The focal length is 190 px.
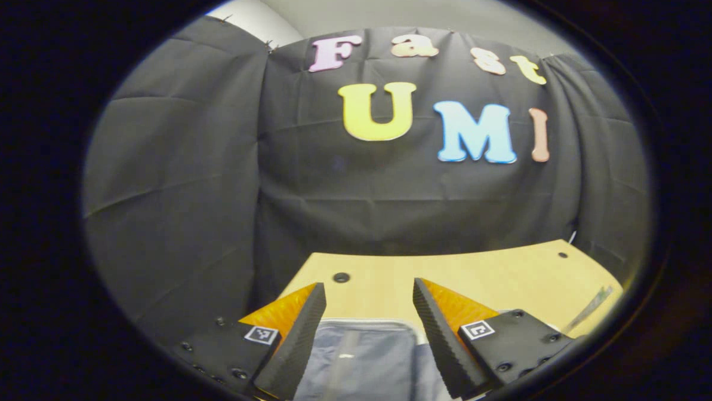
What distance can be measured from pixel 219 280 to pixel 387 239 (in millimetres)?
879

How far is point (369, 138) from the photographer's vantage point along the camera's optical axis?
82.1 centimetres

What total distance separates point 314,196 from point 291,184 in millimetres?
146

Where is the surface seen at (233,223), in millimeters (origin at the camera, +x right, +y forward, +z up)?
(-639, 843, -134)

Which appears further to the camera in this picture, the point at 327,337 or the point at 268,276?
the point at 268,276

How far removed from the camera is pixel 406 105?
2.487 feet

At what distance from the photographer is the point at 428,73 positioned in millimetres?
707

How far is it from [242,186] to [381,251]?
0.826 meters

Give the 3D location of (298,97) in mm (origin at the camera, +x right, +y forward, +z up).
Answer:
(-318, 854, 627)

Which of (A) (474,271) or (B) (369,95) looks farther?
(B) (369,95)

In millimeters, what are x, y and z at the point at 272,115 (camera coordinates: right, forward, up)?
(-472, 899, 536)

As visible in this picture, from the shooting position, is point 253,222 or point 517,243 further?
point 253,222

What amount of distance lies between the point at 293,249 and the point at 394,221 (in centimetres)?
56.4

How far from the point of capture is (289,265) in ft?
3.280

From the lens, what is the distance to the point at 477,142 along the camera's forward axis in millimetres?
720

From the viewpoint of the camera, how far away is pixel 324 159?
0.866m

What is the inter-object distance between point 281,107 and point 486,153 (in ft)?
3.555

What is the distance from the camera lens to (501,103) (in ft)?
2.119

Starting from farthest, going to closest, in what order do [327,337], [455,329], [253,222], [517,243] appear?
1. [253,222]
2. [517,243]
3. [327,337]
4. [455,329]

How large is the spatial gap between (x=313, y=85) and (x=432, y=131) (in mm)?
673

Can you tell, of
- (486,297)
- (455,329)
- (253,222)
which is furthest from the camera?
(253,222)

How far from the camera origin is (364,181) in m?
0.842

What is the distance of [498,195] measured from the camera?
0.719m
